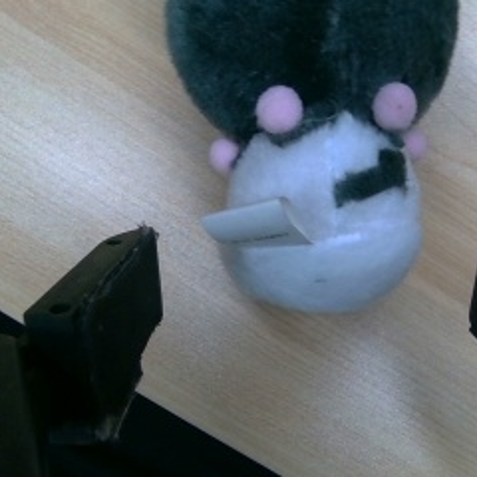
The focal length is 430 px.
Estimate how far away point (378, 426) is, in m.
0.157
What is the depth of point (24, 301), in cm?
15.5
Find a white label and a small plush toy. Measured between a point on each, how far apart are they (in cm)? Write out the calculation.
White label: at (257, 223), depth ≈ 8.4 cm
Small plush toy: at (313, 74), depth ≈ 9.3 cm
Offset across the image ≈ 3.4 cm
Depth offset = 9.3 - 8.4 = 0.9 cm
Distance = sqrt(offset across the image^2 + depth offset^2) = sqrt(3.4^2 + 0.9^2) = 3.5 cm
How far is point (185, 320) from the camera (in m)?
0.154
